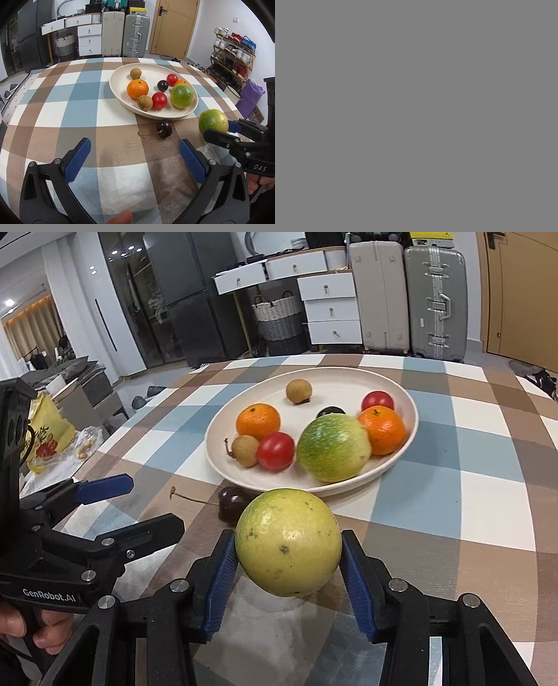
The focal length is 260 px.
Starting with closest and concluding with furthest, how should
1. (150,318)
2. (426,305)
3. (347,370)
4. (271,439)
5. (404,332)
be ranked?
(271,439) < (347,370) < (426,305) < (404,332) < (150,318)

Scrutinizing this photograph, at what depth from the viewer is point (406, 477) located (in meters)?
0.210

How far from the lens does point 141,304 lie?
7.681 feet

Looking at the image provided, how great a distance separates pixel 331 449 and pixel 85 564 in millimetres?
175

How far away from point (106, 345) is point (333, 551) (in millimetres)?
4346

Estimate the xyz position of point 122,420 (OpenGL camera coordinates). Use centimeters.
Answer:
(-136.8, 35.4, -194.0)

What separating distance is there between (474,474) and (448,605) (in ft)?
0.587

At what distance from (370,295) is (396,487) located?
5.699ft

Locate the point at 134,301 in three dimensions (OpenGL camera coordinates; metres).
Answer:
(-1.762, 1.932, -2.331)

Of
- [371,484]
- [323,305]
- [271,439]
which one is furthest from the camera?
[323,305]

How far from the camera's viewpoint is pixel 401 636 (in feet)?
0.167

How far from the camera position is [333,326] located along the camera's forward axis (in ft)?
5.636

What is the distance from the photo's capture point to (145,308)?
7.763ft

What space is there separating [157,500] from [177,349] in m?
2.905

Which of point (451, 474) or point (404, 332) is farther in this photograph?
point (404, 332)

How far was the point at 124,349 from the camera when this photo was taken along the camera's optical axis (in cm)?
294.3

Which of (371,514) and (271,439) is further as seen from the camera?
(271,439)

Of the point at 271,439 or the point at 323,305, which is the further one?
the point at 323,305

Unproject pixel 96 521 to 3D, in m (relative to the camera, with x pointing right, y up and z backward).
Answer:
(-0.243, -0.078, -0.271)

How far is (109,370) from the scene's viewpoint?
3.211 metres

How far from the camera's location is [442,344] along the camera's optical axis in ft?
4.473

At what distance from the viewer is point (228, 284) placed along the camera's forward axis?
67.46 inches

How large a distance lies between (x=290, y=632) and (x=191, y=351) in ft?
8.852
